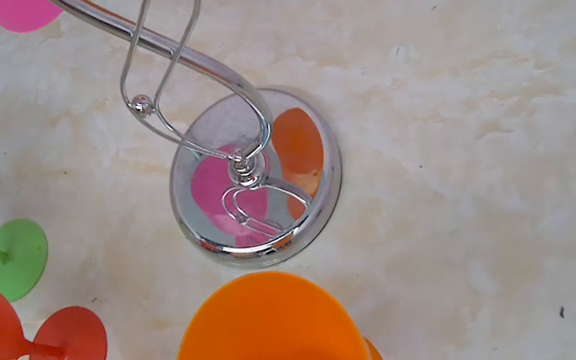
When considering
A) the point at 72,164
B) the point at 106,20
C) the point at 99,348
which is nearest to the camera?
the point at 106,20

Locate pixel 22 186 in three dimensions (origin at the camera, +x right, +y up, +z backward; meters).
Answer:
(-0.263, -0.008, -0.467)

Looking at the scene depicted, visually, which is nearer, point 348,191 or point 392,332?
point 392,332

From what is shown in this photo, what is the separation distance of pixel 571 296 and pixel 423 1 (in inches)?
10.11

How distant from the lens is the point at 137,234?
41.4 cm

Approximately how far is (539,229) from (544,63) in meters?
0.128

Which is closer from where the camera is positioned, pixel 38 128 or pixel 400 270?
pixel 400 270

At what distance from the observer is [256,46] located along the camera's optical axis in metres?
0.460

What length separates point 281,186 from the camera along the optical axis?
37.6 centimetres

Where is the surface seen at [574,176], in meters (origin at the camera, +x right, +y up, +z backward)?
(0.205, 0.000, -0.345)

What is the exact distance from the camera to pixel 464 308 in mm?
328

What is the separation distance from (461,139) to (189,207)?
0.730 ft

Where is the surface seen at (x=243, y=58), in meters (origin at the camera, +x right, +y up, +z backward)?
(-0.042, 0.104, -0.457)

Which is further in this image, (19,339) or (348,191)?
(348,191)

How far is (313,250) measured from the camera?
370 mm

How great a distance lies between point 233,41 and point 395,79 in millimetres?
160

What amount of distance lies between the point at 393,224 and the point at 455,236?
0.147 ft

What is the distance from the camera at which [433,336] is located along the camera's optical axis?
0.325 m

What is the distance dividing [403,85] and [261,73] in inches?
5.06

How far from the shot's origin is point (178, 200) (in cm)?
39.5

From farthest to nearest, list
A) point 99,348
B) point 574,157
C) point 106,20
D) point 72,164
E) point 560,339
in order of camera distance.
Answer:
point 72,164
point 99,348
point 574,157
point 560,339
point 106,20

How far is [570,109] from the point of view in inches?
14.37

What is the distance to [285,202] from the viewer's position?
14.61 inches
